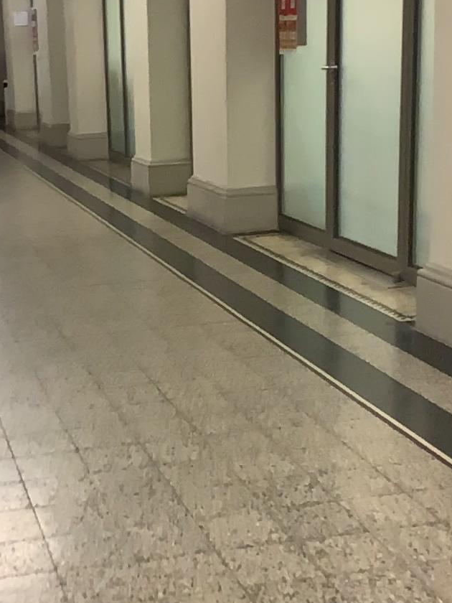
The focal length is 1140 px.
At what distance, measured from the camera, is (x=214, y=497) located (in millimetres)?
3168

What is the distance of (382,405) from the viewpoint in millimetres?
3919

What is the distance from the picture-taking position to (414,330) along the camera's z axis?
4.82 meters

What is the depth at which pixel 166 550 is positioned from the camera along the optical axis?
2833 mm

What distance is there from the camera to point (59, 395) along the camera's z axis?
4.08 meters

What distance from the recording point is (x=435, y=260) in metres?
4.86
